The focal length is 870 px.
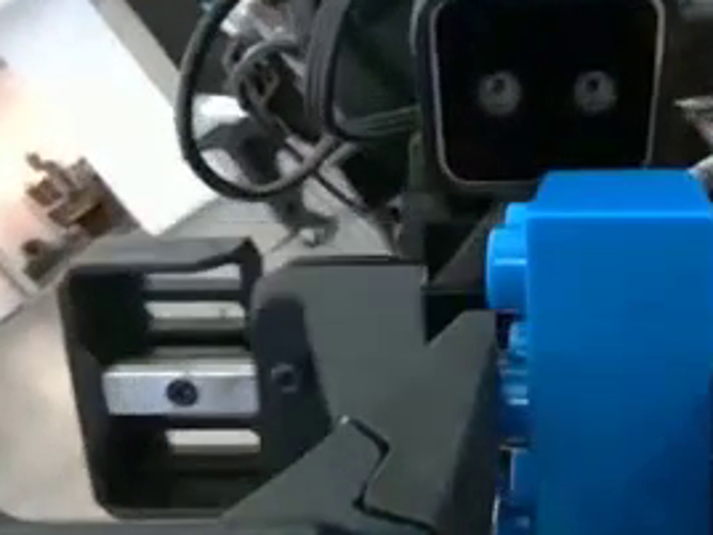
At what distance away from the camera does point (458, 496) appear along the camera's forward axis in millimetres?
68

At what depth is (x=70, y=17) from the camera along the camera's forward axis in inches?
205.98

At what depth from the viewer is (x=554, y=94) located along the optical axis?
158mm

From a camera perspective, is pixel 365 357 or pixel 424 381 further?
pixel 365 357

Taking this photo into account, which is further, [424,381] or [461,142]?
[461,142]

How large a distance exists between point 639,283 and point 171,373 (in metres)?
0.114

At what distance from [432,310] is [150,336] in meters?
0.066

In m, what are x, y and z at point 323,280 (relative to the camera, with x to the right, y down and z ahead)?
(-0.005, 0.002, 0.155)

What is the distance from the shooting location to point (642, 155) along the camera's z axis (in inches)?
6.42

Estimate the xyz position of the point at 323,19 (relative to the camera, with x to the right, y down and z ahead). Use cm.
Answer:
(-0.8, -6.3, 21.9)

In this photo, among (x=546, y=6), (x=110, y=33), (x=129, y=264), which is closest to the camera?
(x=546, y=6)

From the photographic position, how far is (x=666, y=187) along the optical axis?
9.1 cm

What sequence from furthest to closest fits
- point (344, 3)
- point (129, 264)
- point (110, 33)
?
point (110, 33) > point (344, 3) > point (129, 264)

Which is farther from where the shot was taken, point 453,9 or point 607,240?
point 453,9

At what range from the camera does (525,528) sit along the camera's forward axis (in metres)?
0.092

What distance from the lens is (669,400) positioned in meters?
0.085

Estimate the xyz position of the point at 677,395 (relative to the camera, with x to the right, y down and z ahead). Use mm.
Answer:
(33, 13, 85)

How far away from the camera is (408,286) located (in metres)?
0.151

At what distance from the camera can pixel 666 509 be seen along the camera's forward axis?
0.286ft

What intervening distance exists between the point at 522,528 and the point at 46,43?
5.624 m

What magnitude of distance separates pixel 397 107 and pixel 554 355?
151 millimetres
